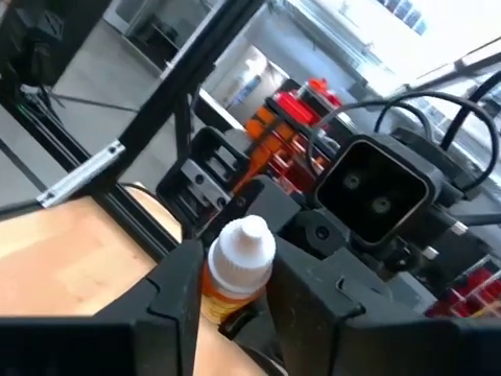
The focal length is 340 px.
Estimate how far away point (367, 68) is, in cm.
420.8
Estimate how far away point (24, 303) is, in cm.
33.9
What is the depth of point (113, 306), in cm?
6.2
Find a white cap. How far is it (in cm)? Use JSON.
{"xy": [242, 252], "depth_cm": 8.6}
